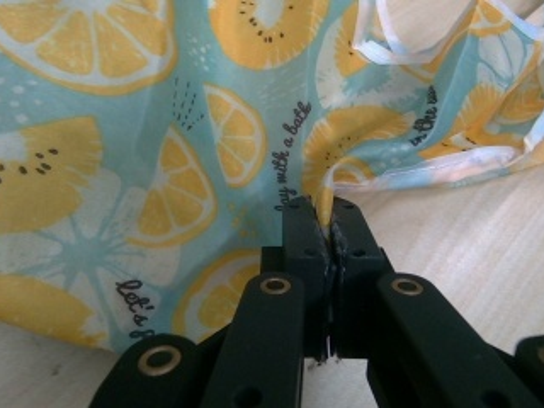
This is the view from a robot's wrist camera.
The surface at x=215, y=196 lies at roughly four inches from the camera.
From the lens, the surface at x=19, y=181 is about four inches away.
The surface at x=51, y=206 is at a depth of four inches.
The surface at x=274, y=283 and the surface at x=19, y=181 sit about three inches from each other.
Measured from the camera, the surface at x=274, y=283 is three inches away.
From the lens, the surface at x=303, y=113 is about five inches away.
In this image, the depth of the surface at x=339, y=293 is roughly three inches.
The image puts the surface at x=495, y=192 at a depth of six inches.
